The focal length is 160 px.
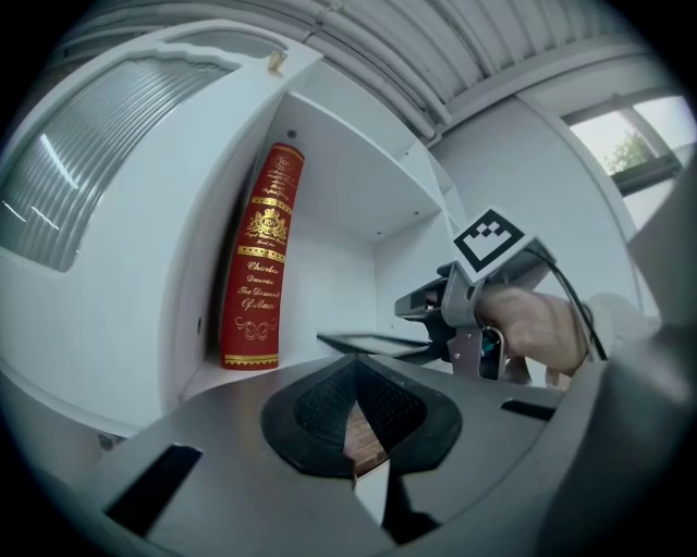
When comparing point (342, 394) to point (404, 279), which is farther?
point (404, 279)

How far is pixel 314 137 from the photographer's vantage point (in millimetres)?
199

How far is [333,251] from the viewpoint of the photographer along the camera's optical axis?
0.426m

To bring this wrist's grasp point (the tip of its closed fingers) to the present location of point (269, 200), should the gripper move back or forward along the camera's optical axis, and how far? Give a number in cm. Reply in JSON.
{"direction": "forward", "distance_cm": 4.8}

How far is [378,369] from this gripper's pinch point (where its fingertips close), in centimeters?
2.5

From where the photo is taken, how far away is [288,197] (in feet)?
0.569

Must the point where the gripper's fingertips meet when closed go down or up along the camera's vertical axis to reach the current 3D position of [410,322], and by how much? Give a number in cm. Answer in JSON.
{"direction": "down", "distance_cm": 5.7}

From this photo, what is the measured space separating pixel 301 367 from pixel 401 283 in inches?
14.71

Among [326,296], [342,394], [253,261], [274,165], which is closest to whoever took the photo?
[342,394]

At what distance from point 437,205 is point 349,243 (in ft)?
0.824

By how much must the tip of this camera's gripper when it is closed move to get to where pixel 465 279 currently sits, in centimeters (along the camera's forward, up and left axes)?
(1.7, 5.2, -9.3)

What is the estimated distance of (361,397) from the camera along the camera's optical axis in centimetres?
9.7

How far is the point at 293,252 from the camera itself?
0.357 m

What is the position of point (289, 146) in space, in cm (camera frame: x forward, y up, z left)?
(18.3, 18.1, 8.5)

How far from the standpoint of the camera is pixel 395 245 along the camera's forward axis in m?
0.458

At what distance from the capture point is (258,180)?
162 millimetres

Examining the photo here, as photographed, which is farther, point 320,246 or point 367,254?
point 367,254

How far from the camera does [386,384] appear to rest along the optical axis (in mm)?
76

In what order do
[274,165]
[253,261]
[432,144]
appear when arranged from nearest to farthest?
[253,261] → [274,165] → [432,144]

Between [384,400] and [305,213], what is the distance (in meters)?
0.399

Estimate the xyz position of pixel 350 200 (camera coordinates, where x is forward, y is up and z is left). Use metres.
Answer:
(0.341, 0.169, 0.001)

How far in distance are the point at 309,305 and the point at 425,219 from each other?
1.166 feet

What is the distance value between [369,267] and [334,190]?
9.90 inches

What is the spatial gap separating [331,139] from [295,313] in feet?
1.064

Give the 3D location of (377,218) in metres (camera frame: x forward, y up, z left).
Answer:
(0.402, 0.152, -0.068)

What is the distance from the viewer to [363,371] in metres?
0.095

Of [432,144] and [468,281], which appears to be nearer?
[468,281]
